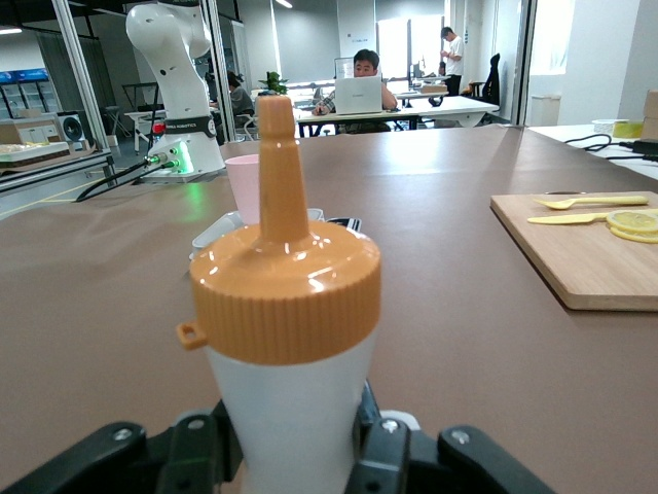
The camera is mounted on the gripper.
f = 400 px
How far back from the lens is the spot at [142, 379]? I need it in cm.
Its depth is about 31.1 cm.
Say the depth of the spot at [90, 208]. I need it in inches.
Roughly 32.5 in from the viewpoint.
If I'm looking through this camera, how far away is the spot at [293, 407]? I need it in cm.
It's 10.6 cm away.
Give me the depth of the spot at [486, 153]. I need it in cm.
It's about 107.2 cm away.
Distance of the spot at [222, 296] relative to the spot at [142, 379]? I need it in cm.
Best guess: 26.5 cm.
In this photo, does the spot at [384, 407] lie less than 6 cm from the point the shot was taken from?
No.
